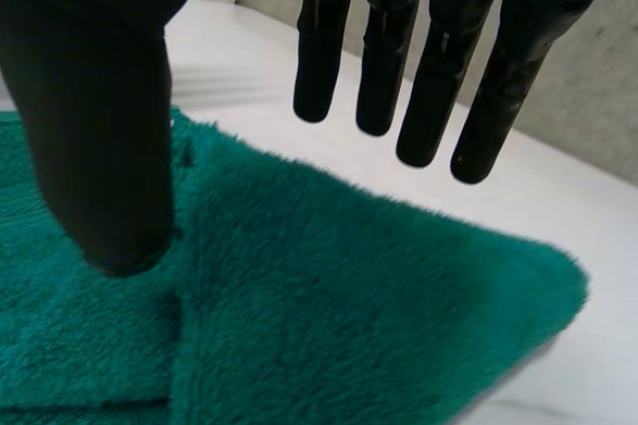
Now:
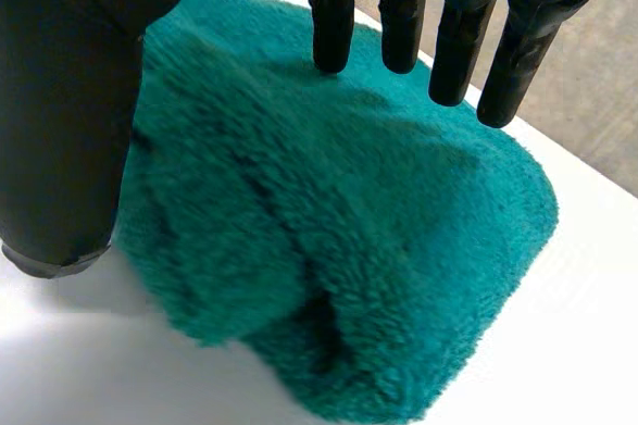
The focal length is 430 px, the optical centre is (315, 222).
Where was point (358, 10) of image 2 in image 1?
[252, 10]
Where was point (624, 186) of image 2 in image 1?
[520, 129]
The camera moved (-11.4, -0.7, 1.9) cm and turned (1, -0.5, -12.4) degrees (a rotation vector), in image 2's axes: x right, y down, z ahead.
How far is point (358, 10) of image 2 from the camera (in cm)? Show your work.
Match in image 1: (252, 10)
Lens distortion: small
Corrected for the turn = (252, 10) rotated by (-1, 0.5, 12.4) degrees = (302, 11)
Shift in x = 302 - 358 = -56 px
Pixels from centre = 302 - 315 = -13 px
Depth = (focal length * move right - pixels from centre * move ahead) / shift = (430 * (-11.4) - (-13) * 1.9) / (-56) = (-4902 - (-24.7)) / (-56) = -4877.3 / (-56) = 87.1 cm
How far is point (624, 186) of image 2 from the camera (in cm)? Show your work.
Match in image 1: (520, 129)
Lens distortion: small
Corrected for the turn = (520, 129) rotated by (-1, 0.5, 12.4) degrees = (538, 183)
Shift in x = 538 - 624 = -86 px
Pixels from centre = 538 - 315 = 223 px
Depth = (focal length * move right - pixels from centre * move ahead) / shift = (430 * (-11.4) - 223 * 1.9) / (-86) = (-4902 - 423.7) / (-86) = -5325.7 / (-86) = 61.9 cm
